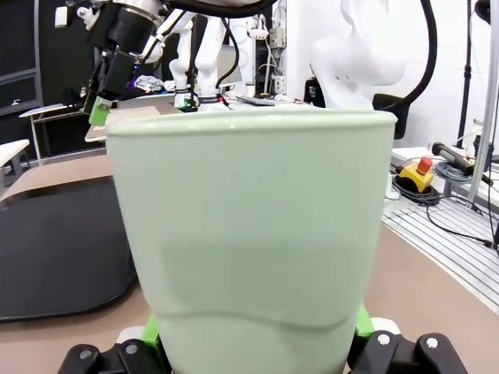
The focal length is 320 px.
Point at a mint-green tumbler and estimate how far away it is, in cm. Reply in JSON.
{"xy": [251, 208], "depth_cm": 6.3}
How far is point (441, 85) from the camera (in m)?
2.28
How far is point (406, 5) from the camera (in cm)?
233.8
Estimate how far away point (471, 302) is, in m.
0.24
